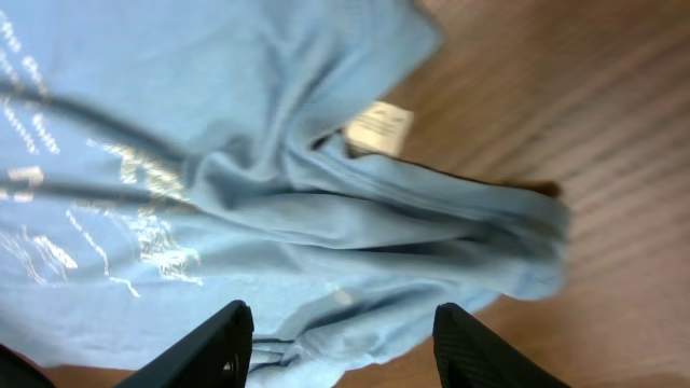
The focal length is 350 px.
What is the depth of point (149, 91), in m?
0.190
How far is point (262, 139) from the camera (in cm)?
18.2
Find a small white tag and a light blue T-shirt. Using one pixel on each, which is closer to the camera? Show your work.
Small white tag: pixel (377, 129), depth ~ 16.0 cm
Light blue T-shirt: pixel (190, 199), depth ~ 21.5 cm
Depths: 16.0 < 21.5
Closer to the camera: small white tag
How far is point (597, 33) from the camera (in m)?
0.118
